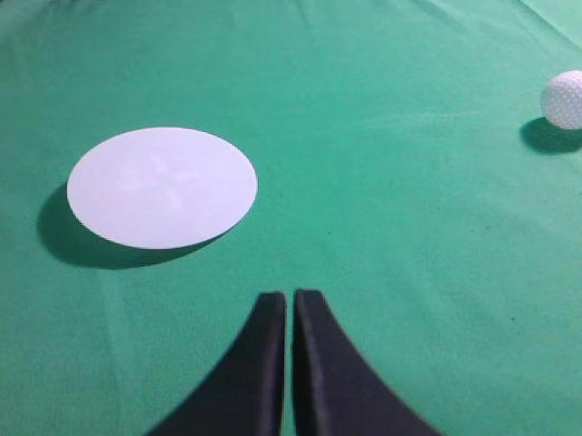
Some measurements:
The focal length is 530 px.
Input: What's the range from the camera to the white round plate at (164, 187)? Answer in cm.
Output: 33.8 cm.
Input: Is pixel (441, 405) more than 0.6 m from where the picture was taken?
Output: No.
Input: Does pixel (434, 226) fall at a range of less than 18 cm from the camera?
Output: No.
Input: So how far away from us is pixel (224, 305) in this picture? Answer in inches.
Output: 10.9 in.
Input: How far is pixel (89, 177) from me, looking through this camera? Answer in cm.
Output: 33.9 cm.
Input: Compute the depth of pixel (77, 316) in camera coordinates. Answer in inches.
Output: 10.8 in.
